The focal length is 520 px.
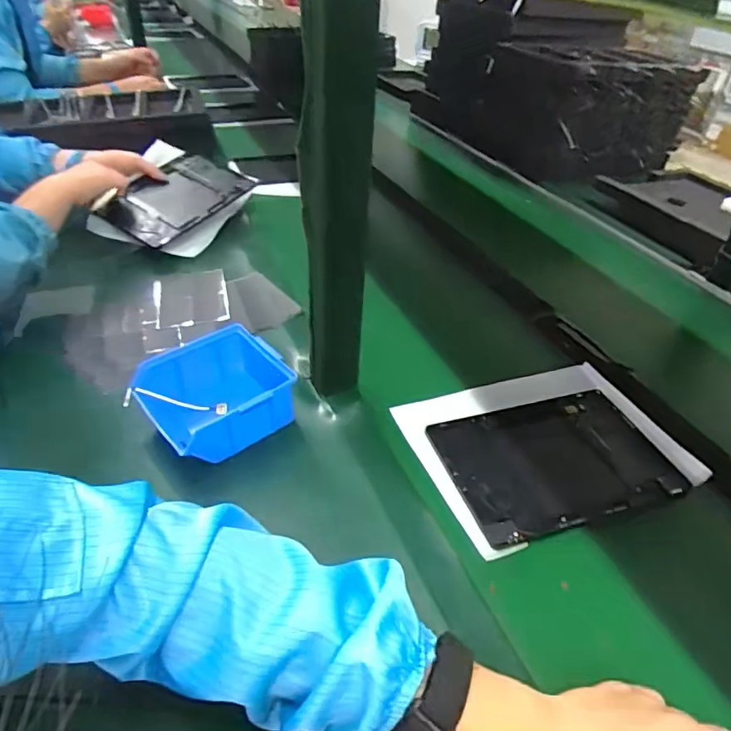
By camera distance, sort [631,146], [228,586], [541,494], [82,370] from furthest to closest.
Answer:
[631,146], [82,370], [541,494], [228,586]

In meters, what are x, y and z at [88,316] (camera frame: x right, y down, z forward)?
(-0.370, -0.065, 0.700)

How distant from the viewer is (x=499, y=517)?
1.634 ft

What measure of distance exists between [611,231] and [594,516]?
0.673 meters

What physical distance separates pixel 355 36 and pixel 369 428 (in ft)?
1.252

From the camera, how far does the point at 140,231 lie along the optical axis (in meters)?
0.799

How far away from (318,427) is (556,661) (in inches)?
11.84

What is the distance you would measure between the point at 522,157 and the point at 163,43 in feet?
5.414

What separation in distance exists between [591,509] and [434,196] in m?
0.927

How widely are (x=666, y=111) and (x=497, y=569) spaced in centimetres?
118.8

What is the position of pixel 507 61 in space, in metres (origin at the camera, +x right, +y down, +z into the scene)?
(0.328, -0.700, 1.209)

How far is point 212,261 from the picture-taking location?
817mm

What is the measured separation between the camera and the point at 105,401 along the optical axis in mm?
579

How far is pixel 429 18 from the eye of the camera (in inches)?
80.84

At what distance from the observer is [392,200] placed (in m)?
0.981

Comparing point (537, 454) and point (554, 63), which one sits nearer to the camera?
point (537, 454)

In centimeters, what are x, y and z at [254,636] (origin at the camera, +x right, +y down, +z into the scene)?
(-6.0, 14.6, 28.2)

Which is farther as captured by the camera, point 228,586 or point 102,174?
point 102,174

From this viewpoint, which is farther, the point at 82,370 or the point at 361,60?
the point at 82,370

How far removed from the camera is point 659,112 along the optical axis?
117.9 centimetres

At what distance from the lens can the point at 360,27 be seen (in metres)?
0.482

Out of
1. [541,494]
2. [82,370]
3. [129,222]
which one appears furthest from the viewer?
[129,222]

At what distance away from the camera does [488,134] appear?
135.2 centimetres
